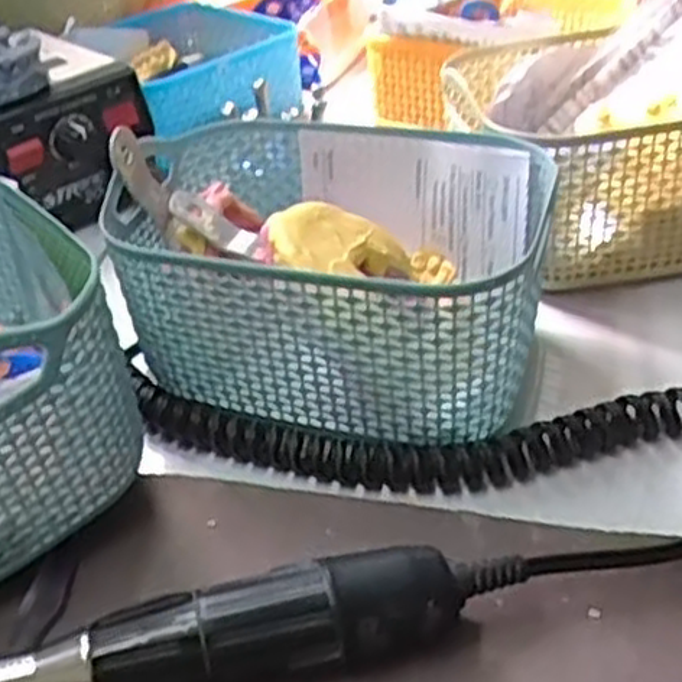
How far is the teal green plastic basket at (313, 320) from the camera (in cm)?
39.5
